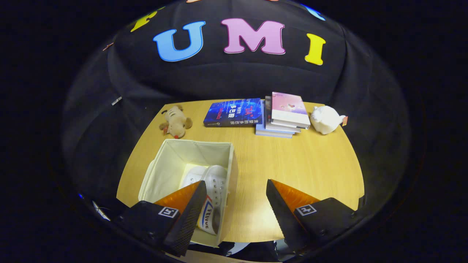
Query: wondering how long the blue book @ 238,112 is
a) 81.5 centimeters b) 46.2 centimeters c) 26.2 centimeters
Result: c
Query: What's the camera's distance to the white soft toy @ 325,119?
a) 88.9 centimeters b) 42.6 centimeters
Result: b
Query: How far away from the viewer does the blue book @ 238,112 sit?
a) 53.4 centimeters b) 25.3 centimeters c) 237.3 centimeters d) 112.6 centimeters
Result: a
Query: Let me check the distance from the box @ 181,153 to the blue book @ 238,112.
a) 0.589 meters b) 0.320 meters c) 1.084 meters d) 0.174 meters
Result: b
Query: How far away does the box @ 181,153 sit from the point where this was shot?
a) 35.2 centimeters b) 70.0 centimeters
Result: a
